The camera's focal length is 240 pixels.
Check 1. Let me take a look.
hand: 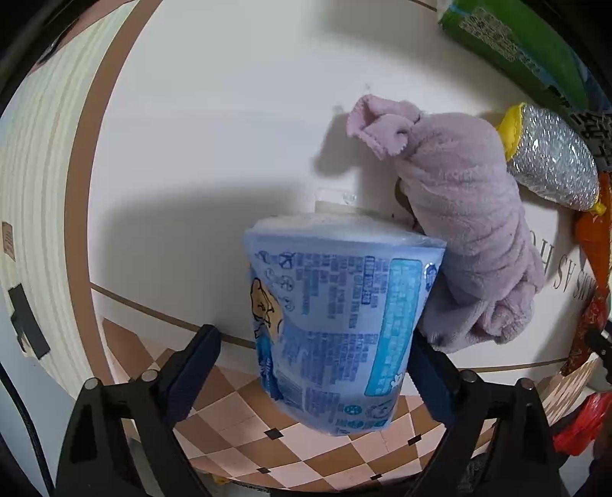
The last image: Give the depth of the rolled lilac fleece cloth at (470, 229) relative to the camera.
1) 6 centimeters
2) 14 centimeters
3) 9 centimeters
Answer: 1) 6 centimeters
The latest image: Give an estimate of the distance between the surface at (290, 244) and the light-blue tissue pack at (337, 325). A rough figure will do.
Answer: 3 centimeters
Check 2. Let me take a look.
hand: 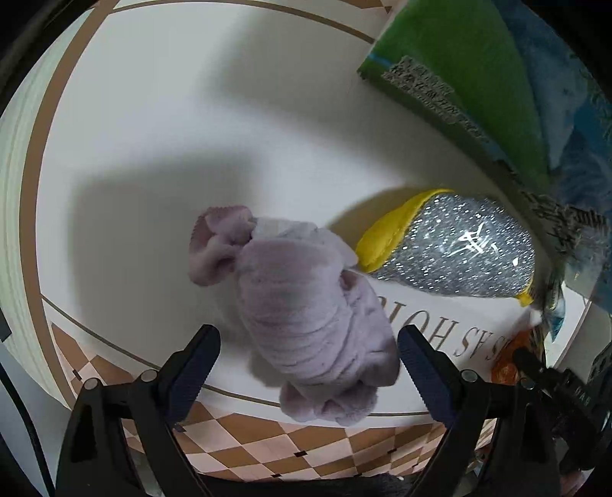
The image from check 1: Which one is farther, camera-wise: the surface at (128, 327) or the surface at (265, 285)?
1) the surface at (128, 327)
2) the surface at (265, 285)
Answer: 1) the surface at (128, 327)
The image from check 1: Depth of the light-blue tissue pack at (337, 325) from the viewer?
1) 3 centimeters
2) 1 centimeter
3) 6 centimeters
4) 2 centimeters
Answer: 3) 6 centimeters
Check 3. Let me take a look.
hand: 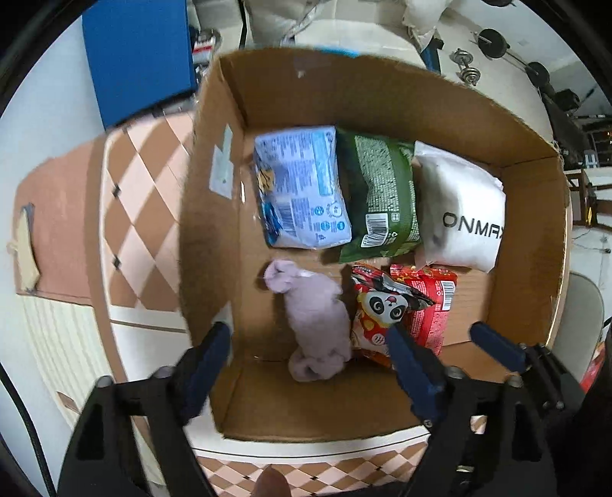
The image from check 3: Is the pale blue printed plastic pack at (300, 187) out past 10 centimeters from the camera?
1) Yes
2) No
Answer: 1) Yes
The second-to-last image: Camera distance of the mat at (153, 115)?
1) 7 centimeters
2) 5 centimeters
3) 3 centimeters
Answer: 1) 7 centimeters
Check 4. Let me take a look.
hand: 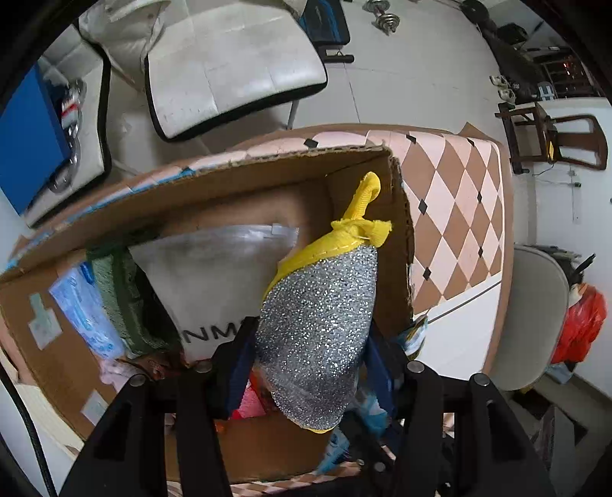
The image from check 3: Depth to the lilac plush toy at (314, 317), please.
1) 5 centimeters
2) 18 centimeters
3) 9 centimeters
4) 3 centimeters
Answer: 2) 18 centimeters
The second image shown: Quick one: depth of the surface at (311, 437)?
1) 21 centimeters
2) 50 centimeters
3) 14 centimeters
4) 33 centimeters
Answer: 3) 14 centimeters
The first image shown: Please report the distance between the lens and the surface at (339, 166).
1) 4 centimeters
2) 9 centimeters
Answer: 2) 9 centimeters
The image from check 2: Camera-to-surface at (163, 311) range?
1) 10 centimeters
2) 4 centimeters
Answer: 1) 10 centimeters
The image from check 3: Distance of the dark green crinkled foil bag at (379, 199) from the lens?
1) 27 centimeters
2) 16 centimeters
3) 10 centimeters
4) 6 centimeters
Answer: 2) 16 centimeters
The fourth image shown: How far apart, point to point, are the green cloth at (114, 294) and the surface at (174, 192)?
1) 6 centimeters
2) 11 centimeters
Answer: 2) 11 centimeters
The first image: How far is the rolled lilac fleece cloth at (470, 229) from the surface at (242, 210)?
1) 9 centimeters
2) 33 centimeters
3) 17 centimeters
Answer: 1) 9 centimeters
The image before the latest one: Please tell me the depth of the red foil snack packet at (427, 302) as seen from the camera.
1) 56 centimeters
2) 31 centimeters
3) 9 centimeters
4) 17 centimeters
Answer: 4) 17 centimeters
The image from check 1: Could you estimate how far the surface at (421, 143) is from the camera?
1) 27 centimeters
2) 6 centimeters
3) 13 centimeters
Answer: 2) 6 centimeters
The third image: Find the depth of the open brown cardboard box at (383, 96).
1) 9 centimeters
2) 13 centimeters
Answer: 2) 13 centimeters
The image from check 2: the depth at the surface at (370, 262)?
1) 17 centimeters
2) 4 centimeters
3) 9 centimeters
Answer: 3) 9 centimeters
